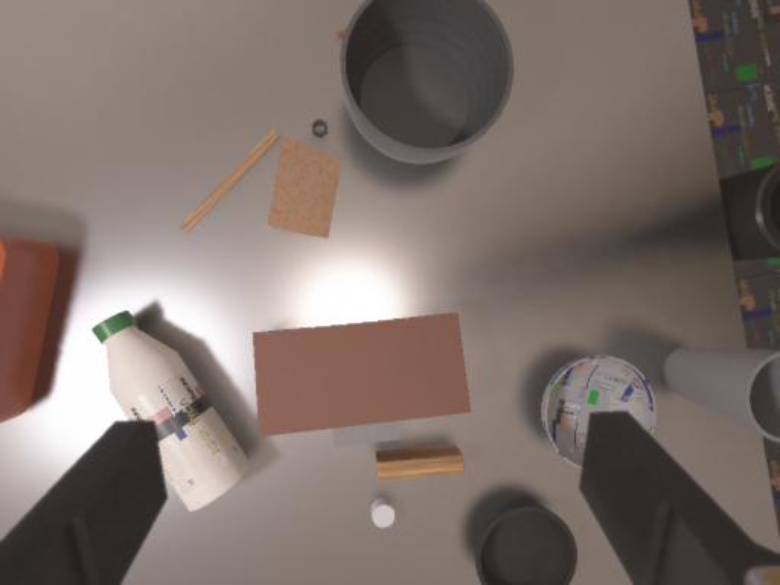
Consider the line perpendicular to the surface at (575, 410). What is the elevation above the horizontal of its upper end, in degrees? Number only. 90
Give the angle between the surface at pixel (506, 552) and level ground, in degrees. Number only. 0
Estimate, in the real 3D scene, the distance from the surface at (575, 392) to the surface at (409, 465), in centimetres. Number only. 16.6
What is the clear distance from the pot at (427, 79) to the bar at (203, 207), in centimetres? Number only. 6.5
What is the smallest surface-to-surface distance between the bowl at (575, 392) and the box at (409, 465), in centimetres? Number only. 7.3
